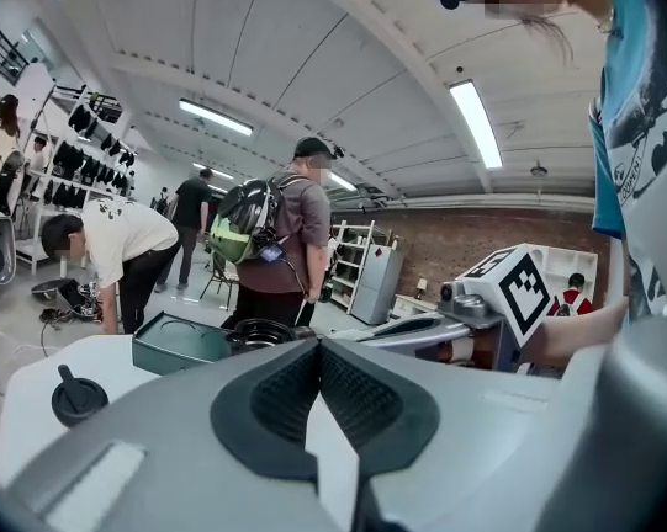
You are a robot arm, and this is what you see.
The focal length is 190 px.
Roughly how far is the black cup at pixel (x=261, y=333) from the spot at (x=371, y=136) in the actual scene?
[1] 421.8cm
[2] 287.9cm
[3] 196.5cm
2
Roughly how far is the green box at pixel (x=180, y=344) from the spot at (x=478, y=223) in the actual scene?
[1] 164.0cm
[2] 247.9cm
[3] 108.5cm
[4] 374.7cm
4
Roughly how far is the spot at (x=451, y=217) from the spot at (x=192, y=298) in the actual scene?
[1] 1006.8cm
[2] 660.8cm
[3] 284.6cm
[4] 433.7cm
4
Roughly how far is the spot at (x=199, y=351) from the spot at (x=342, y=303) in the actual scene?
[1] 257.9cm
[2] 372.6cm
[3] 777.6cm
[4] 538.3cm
2
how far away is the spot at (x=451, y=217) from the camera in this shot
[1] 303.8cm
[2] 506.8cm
1
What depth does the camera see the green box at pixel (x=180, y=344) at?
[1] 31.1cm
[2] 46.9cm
1
